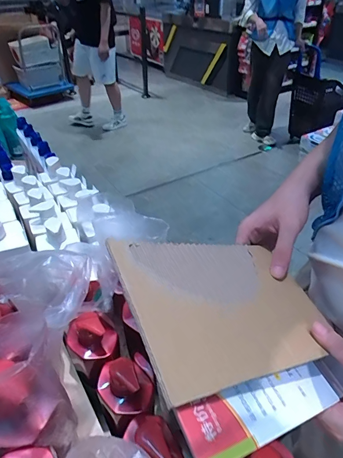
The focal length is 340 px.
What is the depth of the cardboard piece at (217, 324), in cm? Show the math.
Opposite edges: (156, 377), (325, 320)
Physical size ≈ 18.0 cm
Size in the image = √((325 - 156)² + (377 - 320)²) = 178 px
Depth = focal length × physical size / size in the image = 340 × 18.0 / 178 = 34.4 cm
